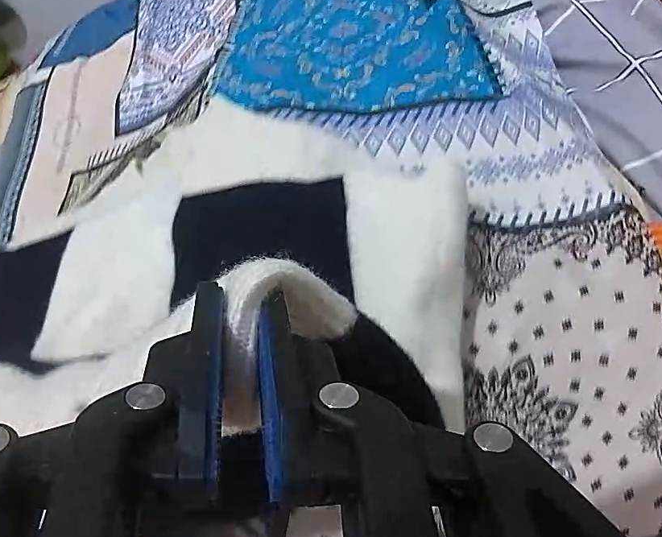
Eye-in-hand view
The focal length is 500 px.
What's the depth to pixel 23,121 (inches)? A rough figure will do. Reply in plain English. Along the camera's viewing axis, pixel 23,121 is 25 in out.
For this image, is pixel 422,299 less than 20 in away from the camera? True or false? true
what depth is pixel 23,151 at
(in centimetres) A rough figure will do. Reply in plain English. From where the picture was taken, pixel 23,151 is about 60 cm away.
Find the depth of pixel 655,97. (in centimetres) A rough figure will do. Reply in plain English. Seen from the camera, pixel 655,97 lies at a depth of 32 cm.
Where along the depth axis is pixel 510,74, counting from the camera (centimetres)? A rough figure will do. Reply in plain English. From where the picture was taken, pixel 510,74 is about 35 cm away.
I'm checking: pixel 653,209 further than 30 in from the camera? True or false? false
